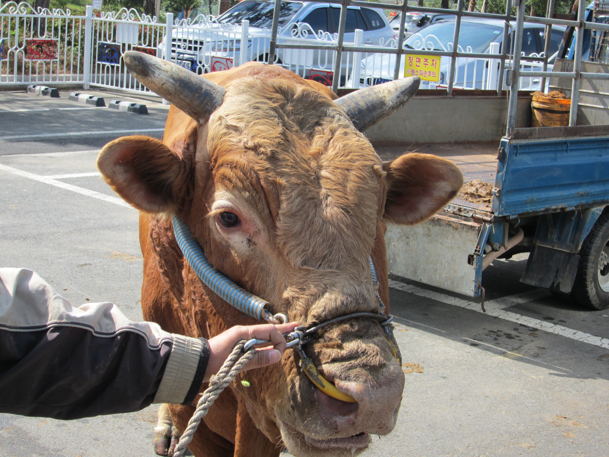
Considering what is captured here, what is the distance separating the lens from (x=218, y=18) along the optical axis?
1638 centimetres

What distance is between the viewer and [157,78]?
8.21 ft

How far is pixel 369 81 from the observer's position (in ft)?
44.8

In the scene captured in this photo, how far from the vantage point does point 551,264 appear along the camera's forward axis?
6035 mm

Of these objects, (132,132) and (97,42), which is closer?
(132,132)

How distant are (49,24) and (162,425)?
65.9 ft

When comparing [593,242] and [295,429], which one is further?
[593,242]

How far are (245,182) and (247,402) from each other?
91 centimetres

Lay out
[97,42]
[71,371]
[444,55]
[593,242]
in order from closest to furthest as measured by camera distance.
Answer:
[71,371] < [593,242] < [444,55] < [97,42]

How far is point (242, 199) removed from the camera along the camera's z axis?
2.31 metres

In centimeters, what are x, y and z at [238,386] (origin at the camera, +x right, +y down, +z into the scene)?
(-26, 62, 245)

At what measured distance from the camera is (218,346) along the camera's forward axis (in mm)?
2008

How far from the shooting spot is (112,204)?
8.48 m

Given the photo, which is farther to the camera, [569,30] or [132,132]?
[132,132]

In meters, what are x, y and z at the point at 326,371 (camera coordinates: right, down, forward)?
(0.07, 0.44, 1.92)

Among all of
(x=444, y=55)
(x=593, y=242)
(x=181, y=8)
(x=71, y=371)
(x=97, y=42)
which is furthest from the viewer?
(x=181, y=8)

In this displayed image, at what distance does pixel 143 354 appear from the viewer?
1.92 m

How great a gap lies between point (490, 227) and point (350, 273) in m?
3.45

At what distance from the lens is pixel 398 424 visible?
4090 millimetres

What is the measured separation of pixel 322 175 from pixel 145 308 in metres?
1.58

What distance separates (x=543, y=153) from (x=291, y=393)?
4.14 meters

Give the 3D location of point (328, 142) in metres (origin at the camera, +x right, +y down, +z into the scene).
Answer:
(0.09, -0.33, 2.40)

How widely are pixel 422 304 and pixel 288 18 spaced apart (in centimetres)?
1069
